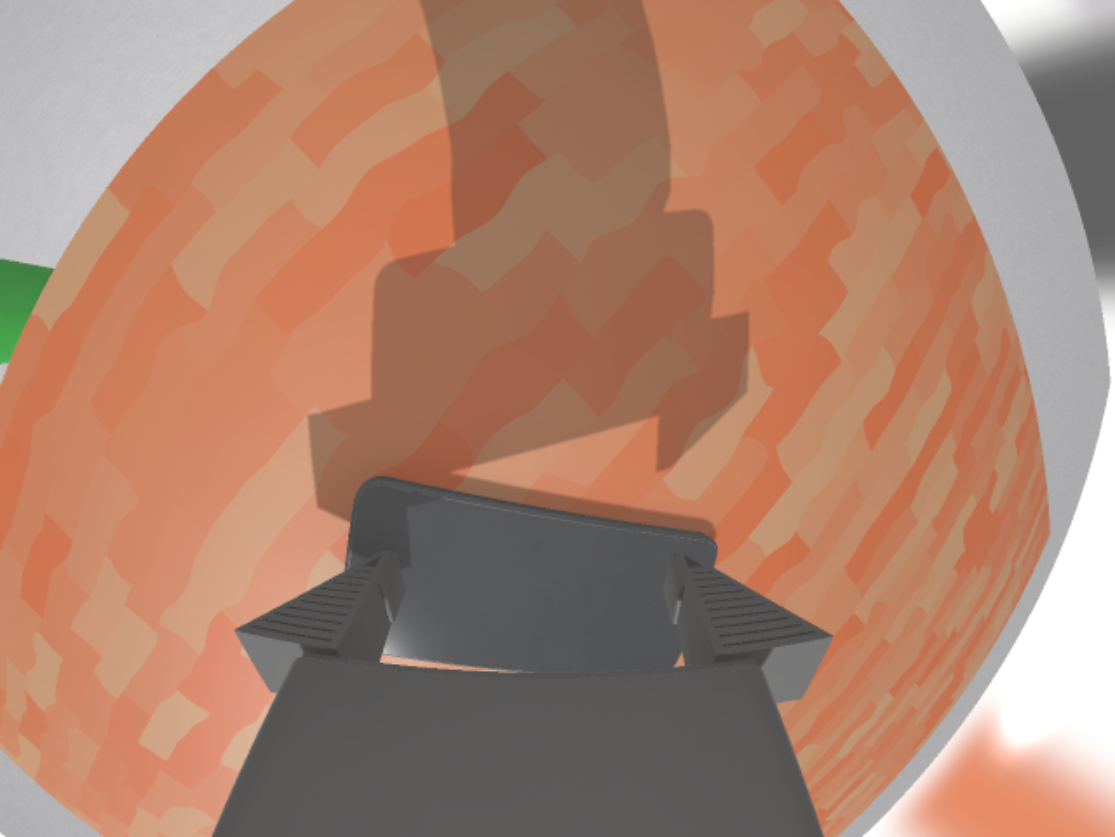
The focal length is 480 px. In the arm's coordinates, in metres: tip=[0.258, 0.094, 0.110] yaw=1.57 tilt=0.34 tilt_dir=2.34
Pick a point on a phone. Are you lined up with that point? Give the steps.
Phone: pixel (521, 581)
Spot straight below the gripper: (521, 552)
Gap right in the picture ≈ -0.001 m
Gap up in the picture ≈ -0.013 m
Picture right, in the arm's axes = (cos(yaw), sin(yaw)) = (cos(1.57), sin(1.57)) = (0.001, 1.000)
Picture up, in the arm's axes = (-sin(yaw), cos(yaw)) = (-1.000, 0.001)
Move = gap right × picture right + gap up × picture up = -0.001 × (0.001, 1.000) + (-0.013) × (-1.000, 0.001) = (0.013, -0.001) m
Goal = tip + move = (0.258, 0.094) + (0.013, -0.001) = (0.271, 0.093) m
Length of the move = √(0.013² + (-0.001)²) = 0.013 m
Lined up (within 0.02 m)? 0.013 < 0.02, so yes
